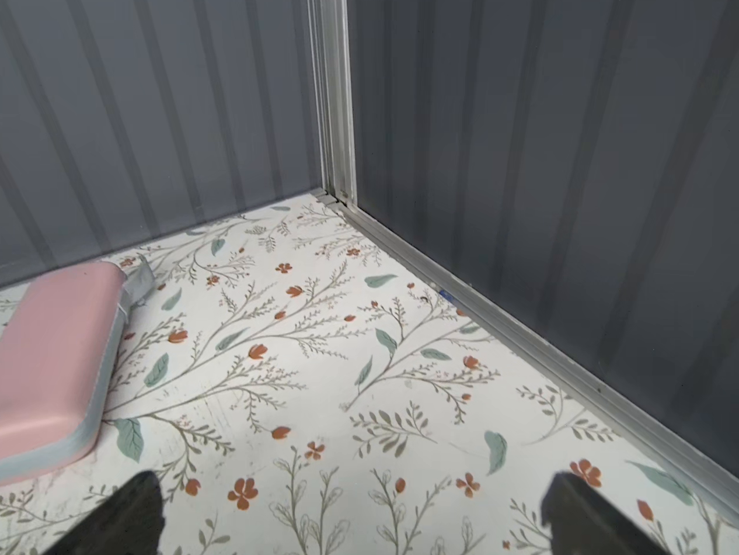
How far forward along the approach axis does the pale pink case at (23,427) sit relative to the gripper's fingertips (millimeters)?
Looks like 101 millimeters.
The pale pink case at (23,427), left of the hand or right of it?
Confirmed: left.
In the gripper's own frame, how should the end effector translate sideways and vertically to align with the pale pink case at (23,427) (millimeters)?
It's 195 millimeters to the left and 89 millimeters down in the gripper's frame.
